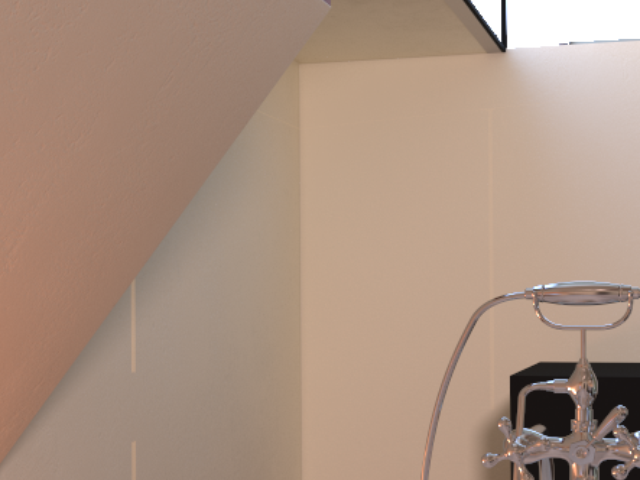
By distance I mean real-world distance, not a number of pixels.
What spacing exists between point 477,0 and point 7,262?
2.82 m

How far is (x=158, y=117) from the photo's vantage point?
2.15 meters

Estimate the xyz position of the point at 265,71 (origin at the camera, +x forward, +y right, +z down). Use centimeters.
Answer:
(241, -10, -31)

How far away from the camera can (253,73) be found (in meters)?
2.36

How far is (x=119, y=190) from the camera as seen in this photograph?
221 centimetres

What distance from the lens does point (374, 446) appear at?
4885 millimetres

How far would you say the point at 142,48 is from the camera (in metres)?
1.95

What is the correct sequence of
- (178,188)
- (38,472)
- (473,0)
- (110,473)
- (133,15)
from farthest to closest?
(473,0) → (110,473) → (38,472) → (178,188) → (133,15)

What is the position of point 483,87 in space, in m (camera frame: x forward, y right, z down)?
(4.84, 0.61, -0.57)

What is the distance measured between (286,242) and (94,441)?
1.73 metres

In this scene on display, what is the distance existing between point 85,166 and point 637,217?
3012 mm

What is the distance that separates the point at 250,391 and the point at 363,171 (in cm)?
104

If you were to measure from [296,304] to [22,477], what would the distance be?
2.16 m

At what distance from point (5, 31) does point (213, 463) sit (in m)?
2.60

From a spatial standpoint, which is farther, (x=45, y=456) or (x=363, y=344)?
(x=363, y=344)

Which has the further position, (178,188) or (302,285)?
(302,285)

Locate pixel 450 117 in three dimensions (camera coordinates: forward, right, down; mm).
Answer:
(4864, 491, -460)

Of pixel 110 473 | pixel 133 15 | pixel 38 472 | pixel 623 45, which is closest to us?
pixel 133 15

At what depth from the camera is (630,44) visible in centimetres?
470

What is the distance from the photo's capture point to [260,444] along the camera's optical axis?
4.49 m

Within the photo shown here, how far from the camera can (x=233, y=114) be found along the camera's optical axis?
95.1 inches

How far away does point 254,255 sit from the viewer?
176 inches
